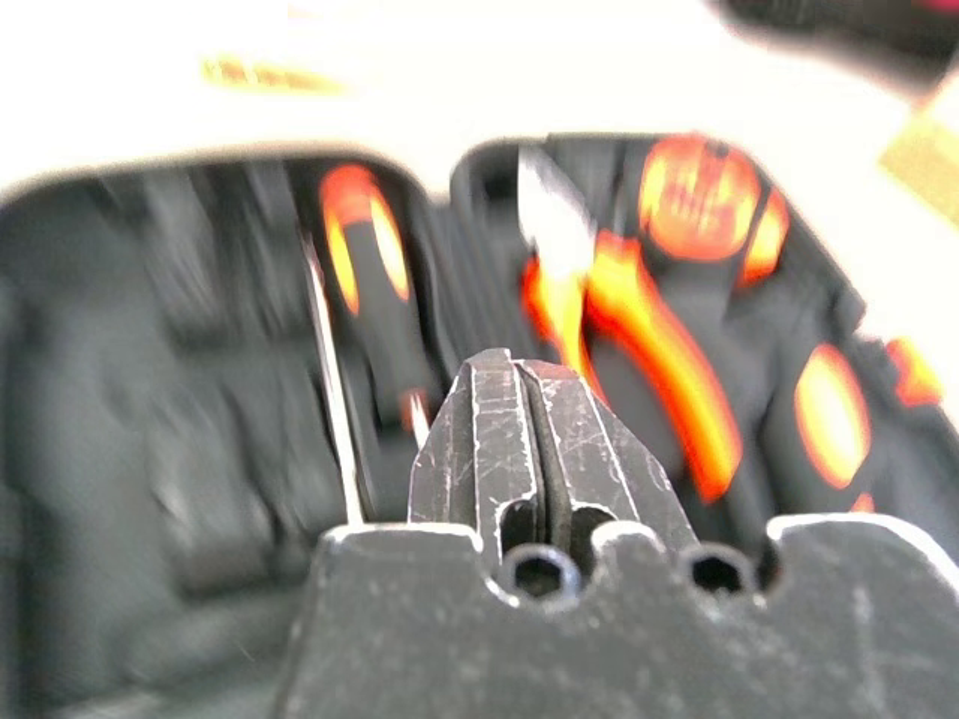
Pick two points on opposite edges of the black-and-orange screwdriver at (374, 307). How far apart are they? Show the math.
True size ≈ 2.2 cm
Opposite edges: (348, 314), (413, 297)
Apparent size = sqrt((413 - 348)^2 + (314 - 297)^2) = 67 px
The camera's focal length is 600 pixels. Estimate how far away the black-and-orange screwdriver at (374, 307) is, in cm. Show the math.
Distance from the camera = focal length * true size / apparent size = 600 * 2.2 / 67 = 19.7 cm
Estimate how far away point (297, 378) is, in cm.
18.3
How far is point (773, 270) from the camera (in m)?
0.23
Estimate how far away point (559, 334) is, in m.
0.19
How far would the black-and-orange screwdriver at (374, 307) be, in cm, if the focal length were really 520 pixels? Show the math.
Distance from the camera = focal length * true size / apparent size = 520 * 2.2 / 67 = 17.1 cm
